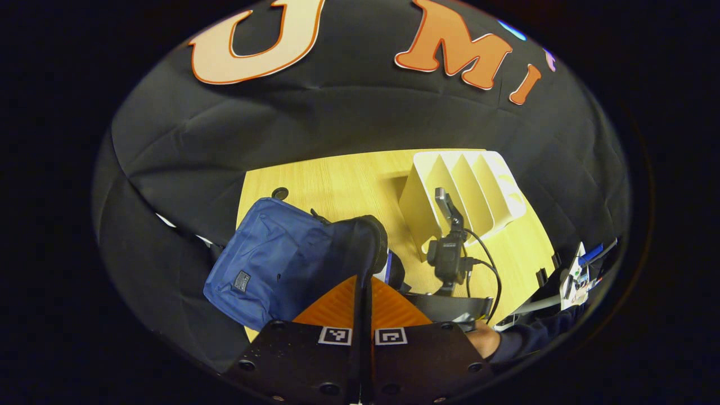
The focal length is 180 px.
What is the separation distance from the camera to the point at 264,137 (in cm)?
40.8

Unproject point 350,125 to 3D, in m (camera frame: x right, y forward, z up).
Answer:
(-0.025, 0.451, 0.249)

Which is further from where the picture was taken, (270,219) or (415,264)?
(415,264)

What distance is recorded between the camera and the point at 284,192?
0.513m

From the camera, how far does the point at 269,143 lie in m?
0.435

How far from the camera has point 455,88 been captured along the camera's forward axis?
0.337 meters

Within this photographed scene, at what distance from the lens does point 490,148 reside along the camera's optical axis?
71.5 centimetres

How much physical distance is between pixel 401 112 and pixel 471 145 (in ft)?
1.509

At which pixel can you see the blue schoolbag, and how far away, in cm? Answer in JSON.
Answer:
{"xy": [270, 261], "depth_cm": 29.2}

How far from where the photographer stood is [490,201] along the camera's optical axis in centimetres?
42.3

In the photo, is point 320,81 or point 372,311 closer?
point 372,311

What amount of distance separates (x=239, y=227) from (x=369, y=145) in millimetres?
472

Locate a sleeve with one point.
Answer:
(528, 335)

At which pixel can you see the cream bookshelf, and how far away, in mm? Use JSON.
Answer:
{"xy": [467, 191], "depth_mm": 432}

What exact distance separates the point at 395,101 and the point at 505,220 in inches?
18.42

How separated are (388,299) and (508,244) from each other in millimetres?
621

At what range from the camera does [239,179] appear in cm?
52.9

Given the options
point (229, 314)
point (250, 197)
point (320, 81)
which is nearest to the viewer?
point (229, 314)

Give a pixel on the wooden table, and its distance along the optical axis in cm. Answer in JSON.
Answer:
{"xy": [337, 180], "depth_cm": 55.2}

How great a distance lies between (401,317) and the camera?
3.18 inches

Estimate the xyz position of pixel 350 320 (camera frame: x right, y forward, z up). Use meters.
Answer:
(-0.005, 0.079, -0.071)
